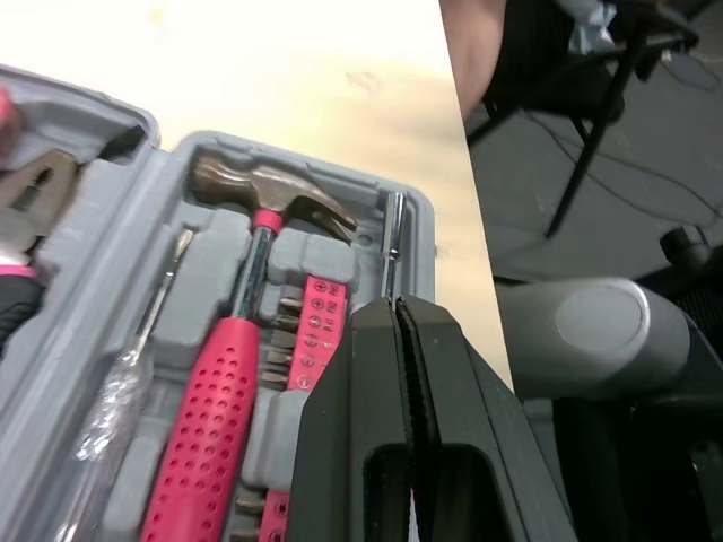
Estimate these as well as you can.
Operator: Give the 3D distance separating the point at (365, 99) and the hammer at pixel (244, 328). (in m) Number only.
Robot: 0.181
Operator: what depth is the point at (684, 340) at
(in m) Number only.
Robot: 0.301
Operator: What's the 3D distance the point at (125, 258) to the point at (194, 180) in m? Number only.
Robot: 0.049
Operator: 0.42 metres: is the point at (194, 180) farther than that from the camera?
Robot: no
Operator: How far does the hammer at pixel (244, 328) lie from the point of view of this shot in m? Number only.
Robot: 0.158
Operator: What's the camera's distance to the point at (651, 342) in m? Number only.
Robot: 0.291
